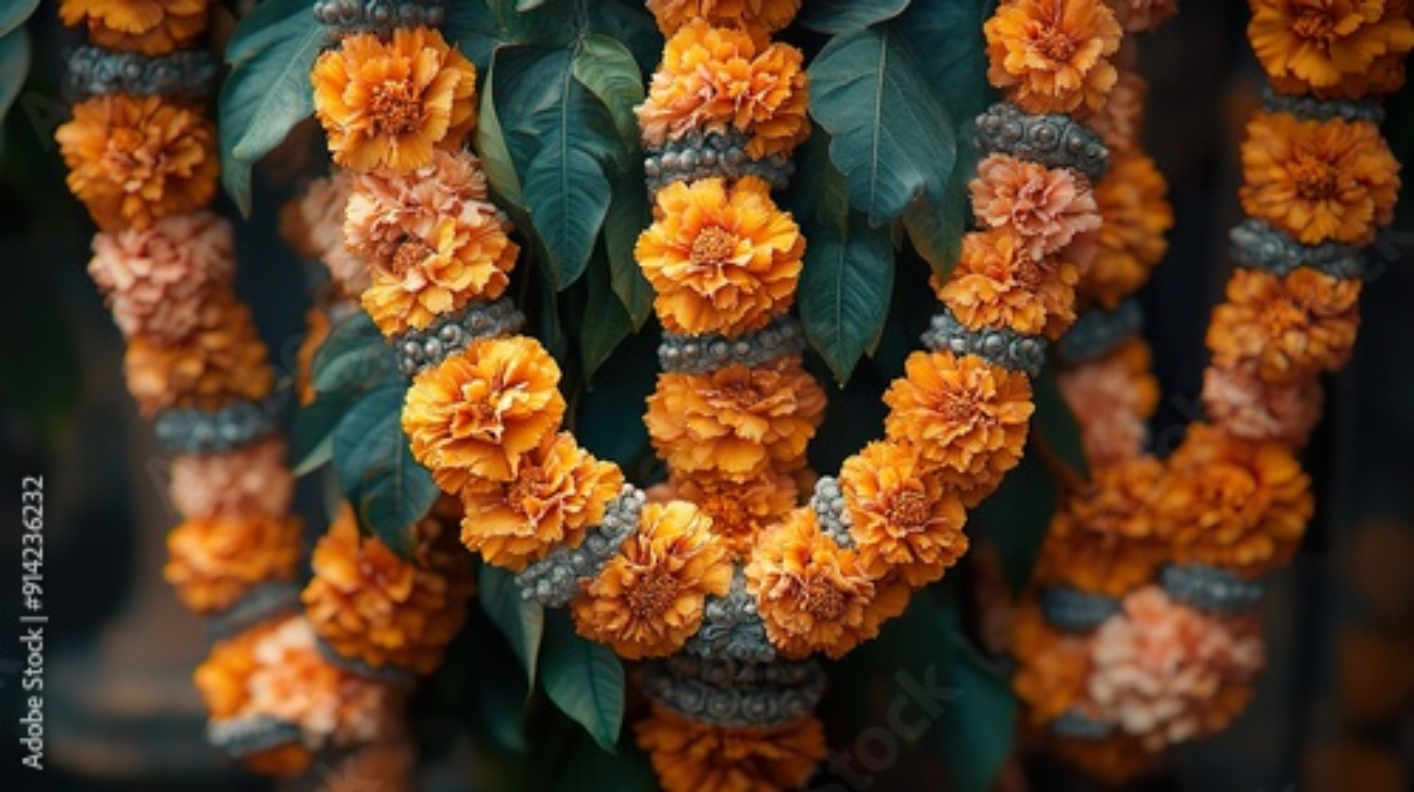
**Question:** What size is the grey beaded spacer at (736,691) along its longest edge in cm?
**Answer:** Approximately 6.5 cm.

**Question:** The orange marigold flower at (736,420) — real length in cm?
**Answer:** Probably 5.9 cm.

